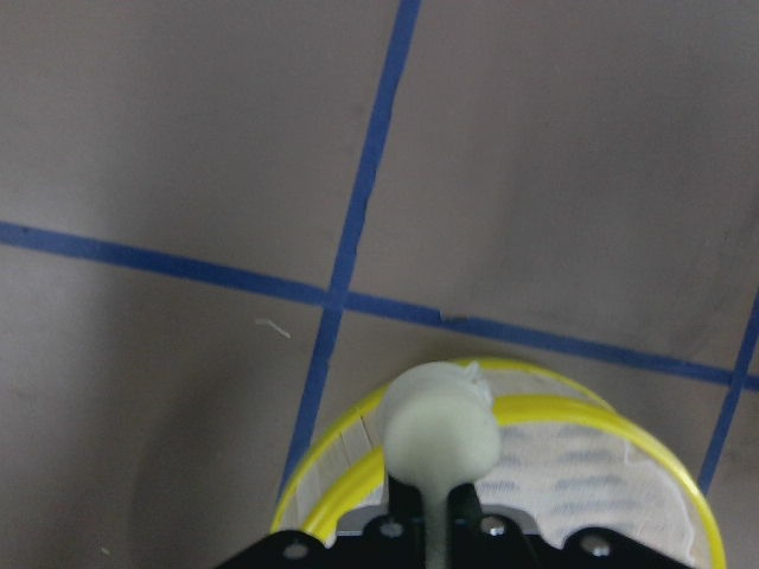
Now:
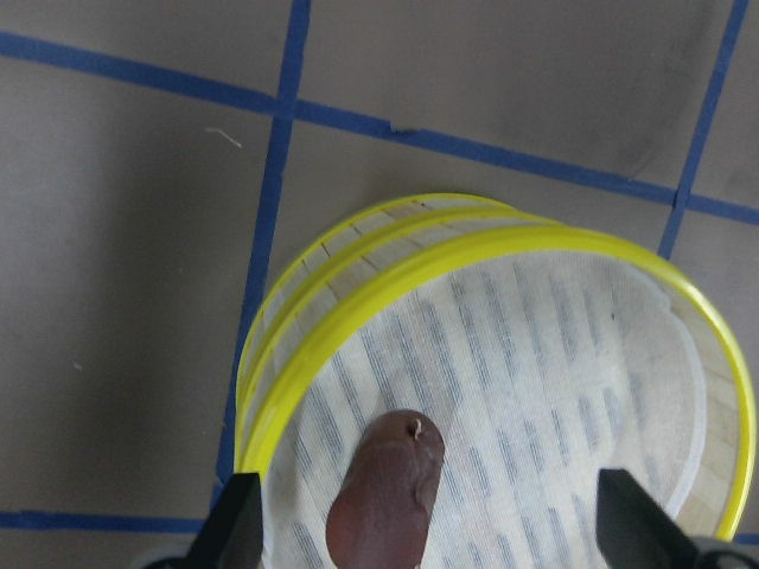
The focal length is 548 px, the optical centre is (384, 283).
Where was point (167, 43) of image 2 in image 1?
[224, 240]
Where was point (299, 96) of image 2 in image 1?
[350, 289]
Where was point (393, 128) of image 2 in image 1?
[442, 317]
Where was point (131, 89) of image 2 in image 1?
[185, 284]
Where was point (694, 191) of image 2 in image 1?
[750, 371]
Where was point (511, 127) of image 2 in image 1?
[563, 313]
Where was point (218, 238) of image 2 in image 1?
[261, 426]
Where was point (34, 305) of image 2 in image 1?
[70, 494]
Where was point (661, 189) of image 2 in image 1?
[717, 370]
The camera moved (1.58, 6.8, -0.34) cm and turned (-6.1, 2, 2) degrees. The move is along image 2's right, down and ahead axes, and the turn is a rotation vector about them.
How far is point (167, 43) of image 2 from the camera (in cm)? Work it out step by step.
Match in image 1: (224, 240)
Lens distortion: small
Without the rotation = (224, 240) rotated by (6.1, -2, -2) degrees = (198, 186)
Parallax in y = 186 - 43 = 143 px
Pixels from centre = 186 - 283 = -97 px
Depth = (focal length * move down - pixels from centre * move ahead) / parallax = (548 * 6.8 - (-97) * (-0.34)) / 143 = (3726.4 - 32.98) / 143 = 3693.42 / 143 = 25.8 cm
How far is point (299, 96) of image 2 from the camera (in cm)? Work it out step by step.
Match in image 1: (350, 289)
Lens distortion: small
Without the rotation = (350, 289) rotated by (6.1, -2, -2) degrees = (330, 232)
Parallax in y = 232 - 96 = 136 px
Pixels from centre = 232 - 283 = -51 px
Depth = (focal length * move down - pixels from centre * move ahead) / parallax = (548 * 6.8 - (-51) * (-0.34)) / 136 = (3726.4 - 17.34) / 136 = 3709.06 / 136 = 27.3 cm
